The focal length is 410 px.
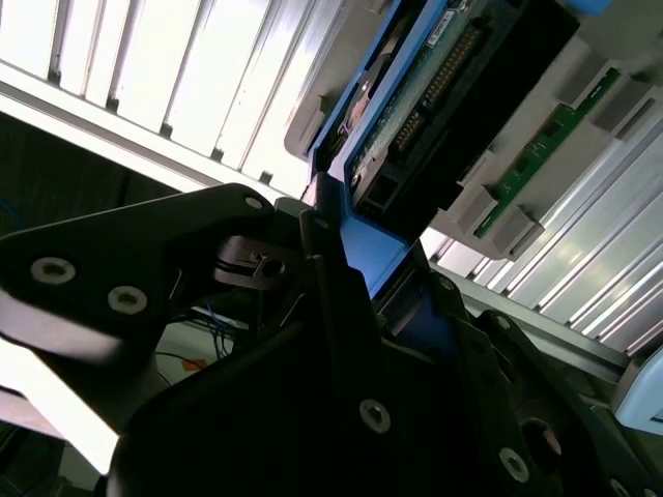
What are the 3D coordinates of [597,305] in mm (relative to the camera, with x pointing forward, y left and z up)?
(378, -248, -56)

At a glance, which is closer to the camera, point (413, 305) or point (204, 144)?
point (413, 305)

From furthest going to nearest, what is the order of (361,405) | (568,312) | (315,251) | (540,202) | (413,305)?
1. (568,312)
2. (540,202)
3. (413,305)
4. (315,251)
5. (361,405)

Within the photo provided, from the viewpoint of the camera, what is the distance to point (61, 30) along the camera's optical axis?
0.27 metres

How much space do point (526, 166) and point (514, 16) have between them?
0.695 ft

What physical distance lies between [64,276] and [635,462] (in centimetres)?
11.5

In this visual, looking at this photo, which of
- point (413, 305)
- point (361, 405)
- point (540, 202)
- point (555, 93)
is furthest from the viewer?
point (540, 202)

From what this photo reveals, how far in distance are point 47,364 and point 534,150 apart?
0.30 meters

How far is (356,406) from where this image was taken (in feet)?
0.21

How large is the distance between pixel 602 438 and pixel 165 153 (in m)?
0.31

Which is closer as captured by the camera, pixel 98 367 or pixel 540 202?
pixel 98 367

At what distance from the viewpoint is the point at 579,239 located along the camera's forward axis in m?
0.34

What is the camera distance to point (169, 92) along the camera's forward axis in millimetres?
285

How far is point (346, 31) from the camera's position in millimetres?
256

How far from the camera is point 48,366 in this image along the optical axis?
62mm

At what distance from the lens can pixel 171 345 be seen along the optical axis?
1.35 m

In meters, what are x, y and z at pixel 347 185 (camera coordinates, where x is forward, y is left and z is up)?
(0.141, -0.006, 0.021)

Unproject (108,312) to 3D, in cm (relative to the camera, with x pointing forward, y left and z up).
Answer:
(6.3, 3.4, -1.0)

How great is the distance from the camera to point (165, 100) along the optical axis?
0.29 metres

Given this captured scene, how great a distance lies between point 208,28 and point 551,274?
0.34 m

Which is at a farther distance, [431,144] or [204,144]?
[204,144]

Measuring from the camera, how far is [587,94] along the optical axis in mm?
255
